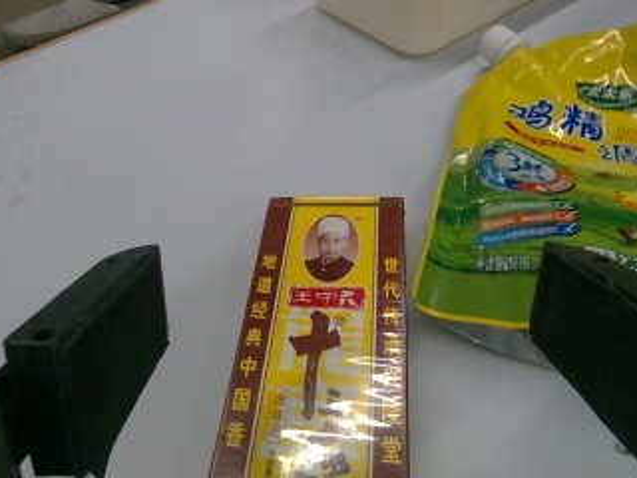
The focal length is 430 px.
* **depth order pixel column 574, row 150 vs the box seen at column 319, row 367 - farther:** Pixel column 574, row 150.
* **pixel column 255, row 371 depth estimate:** 144 millimeters.
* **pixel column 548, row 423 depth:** 147 millimeters.
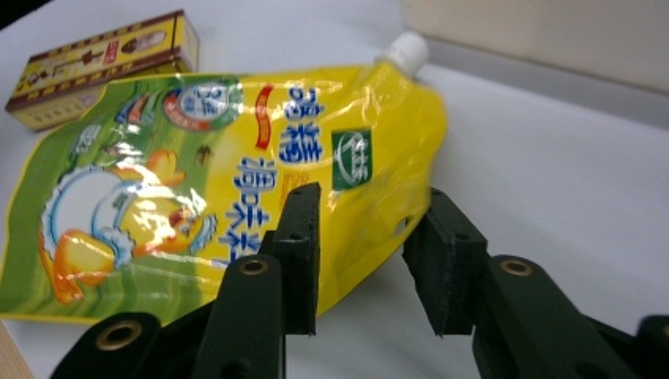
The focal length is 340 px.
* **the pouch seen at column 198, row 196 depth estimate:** 158 millimeters.
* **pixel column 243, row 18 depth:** 268 millimeters.
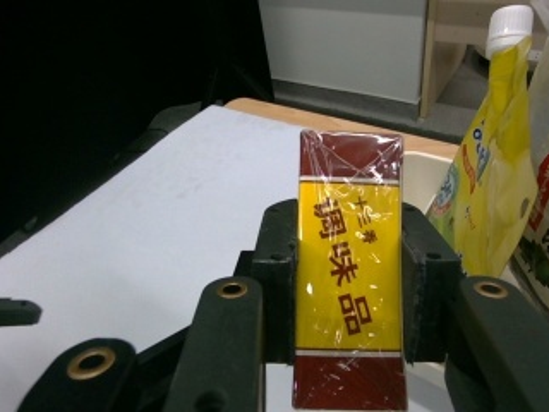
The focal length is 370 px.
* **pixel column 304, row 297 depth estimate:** 88 millimeters.
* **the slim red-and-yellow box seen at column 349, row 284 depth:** 87 millimeters.
